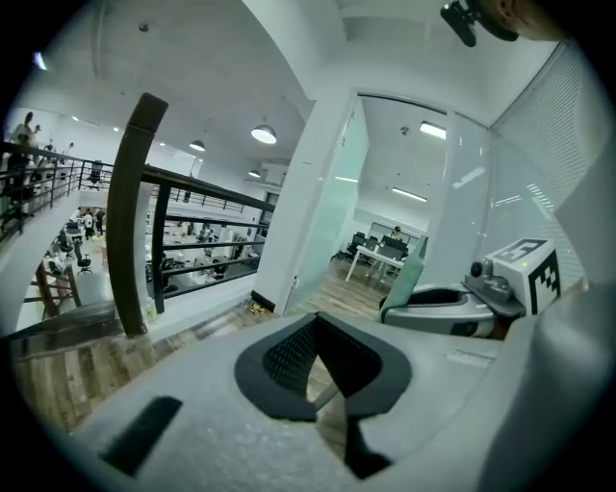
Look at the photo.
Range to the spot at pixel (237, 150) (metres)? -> Roughly 4.765 m
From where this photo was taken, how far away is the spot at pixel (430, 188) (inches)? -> Roughly 148.5 in
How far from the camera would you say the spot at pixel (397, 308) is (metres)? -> Roughly 0.120 m
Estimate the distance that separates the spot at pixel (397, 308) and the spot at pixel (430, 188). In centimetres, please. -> Roughly 550.9 cm
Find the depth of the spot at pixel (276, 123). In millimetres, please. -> Roughly 3202 mm
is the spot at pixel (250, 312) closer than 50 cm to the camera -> No
